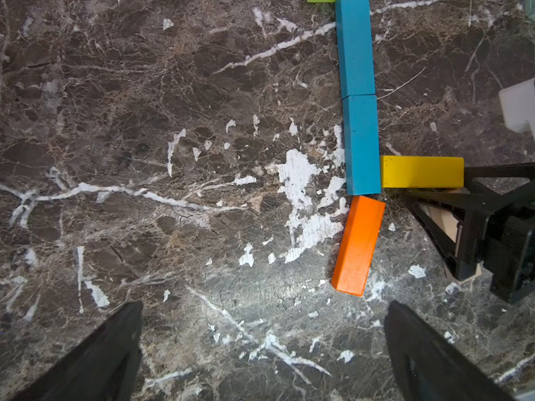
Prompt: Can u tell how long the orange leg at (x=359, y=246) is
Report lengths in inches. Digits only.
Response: 3.6

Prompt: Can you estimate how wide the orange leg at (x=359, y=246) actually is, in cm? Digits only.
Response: 3.4

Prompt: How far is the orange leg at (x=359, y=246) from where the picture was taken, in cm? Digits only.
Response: 25.0

